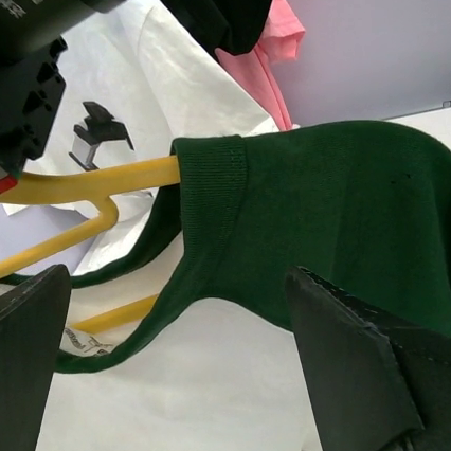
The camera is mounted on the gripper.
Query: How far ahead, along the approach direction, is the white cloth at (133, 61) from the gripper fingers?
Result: about 35.0 centimetres
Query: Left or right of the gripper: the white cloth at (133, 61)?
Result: left
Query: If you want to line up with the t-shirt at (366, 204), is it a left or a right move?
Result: right
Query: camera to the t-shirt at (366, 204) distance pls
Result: about 17.0 centimetres
